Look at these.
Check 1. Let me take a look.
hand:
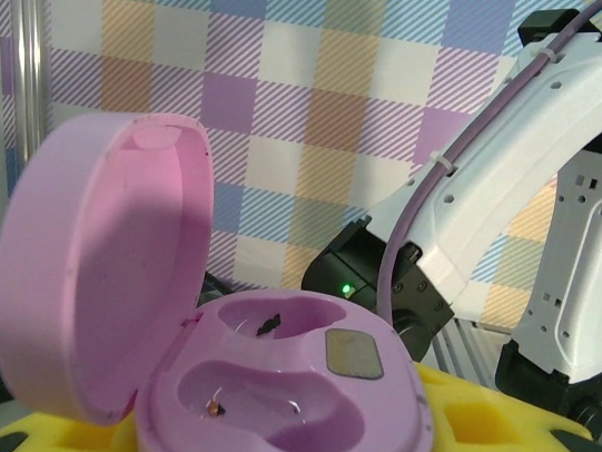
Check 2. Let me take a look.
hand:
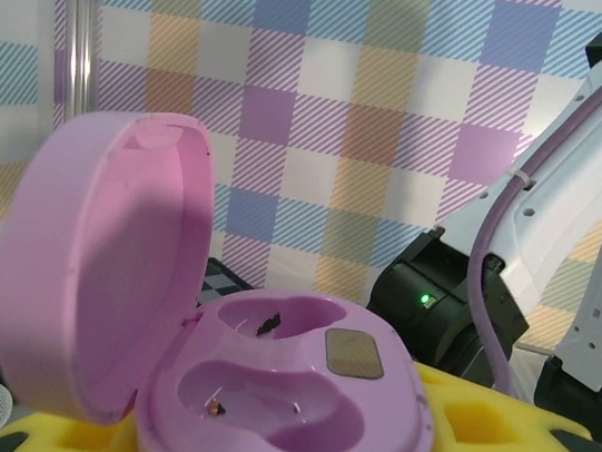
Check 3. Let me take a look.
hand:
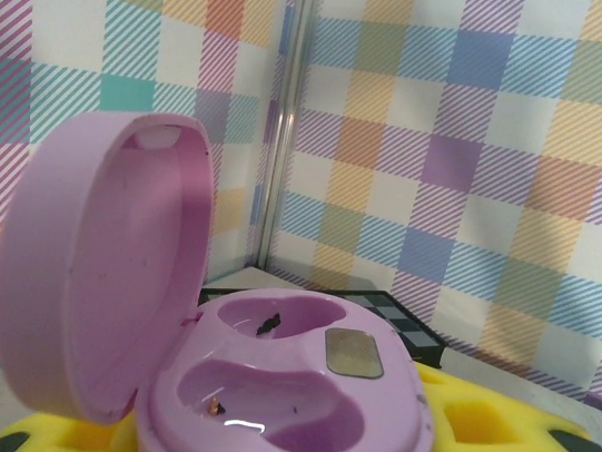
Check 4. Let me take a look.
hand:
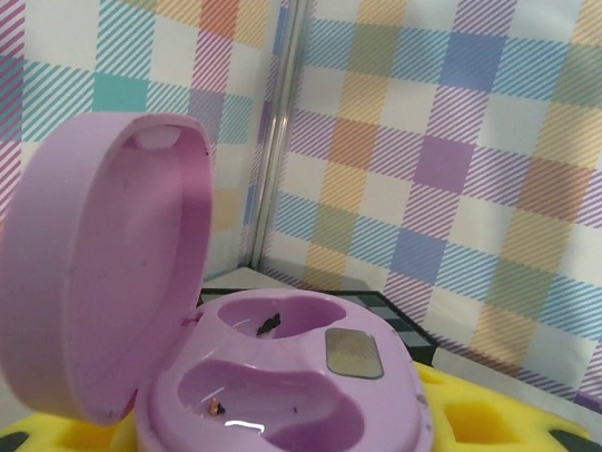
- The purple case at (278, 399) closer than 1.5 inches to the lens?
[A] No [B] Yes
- A
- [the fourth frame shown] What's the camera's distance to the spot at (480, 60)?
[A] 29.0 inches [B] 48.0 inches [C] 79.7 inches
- A
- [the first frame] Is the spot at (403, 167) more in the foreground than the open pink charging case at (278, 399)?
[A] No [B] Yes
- A
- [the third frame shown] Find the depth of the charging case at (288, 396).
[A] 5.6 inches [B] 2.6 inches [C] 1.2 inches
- B
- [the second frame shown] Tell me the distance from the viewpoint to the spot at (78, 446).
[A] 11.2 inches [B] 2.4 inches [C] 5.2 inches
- B
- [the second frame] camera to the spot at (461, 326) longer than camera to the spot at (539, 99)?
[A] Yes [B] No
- B
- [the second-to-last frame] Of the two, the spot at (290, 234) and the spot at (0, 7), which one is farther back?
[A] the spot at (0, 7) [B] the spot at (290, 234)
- B
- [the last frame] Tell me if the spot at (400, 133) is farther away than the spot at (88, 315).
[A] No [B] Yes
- B
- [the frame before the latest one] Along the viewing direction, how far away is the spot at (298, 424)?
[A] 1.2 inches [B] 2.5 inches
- B
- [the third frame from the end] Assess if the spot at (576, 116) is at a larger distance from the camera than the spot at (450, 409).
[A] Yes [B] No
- A
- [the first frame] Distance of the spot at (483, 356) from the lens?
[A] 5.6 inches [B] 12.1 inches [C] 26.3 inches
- C
